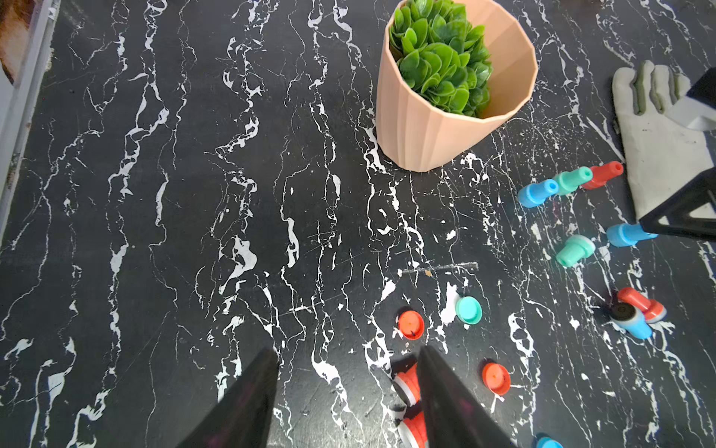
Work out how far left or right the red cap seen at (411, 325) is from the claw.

6.4 cm to the right

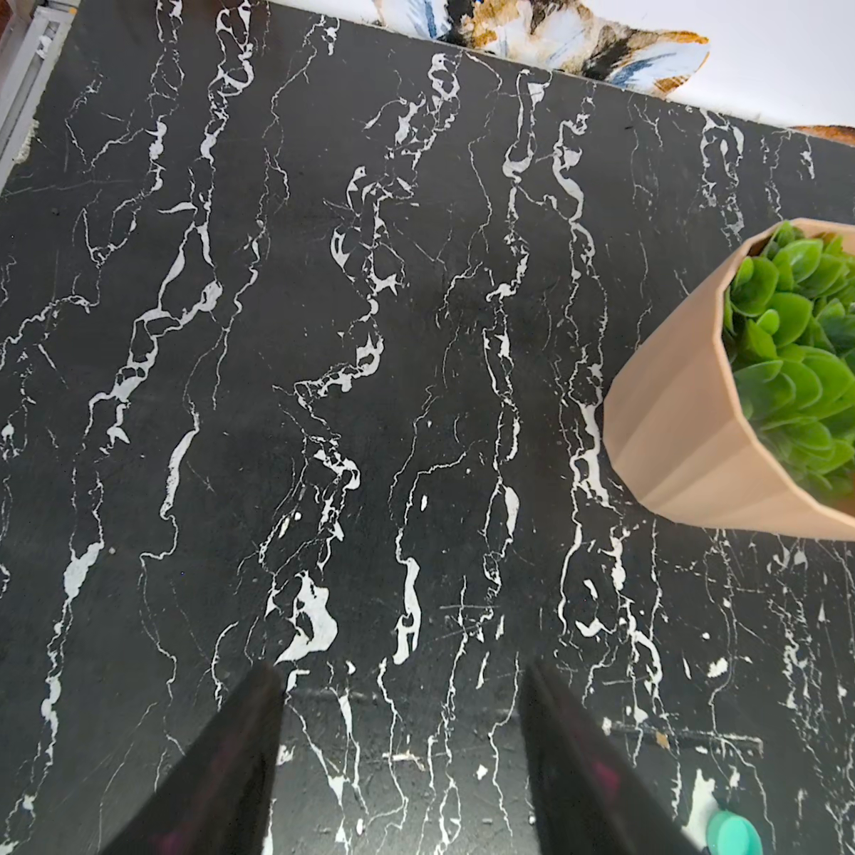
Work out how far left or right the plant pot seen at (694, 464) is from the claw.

13.2 cm to the right

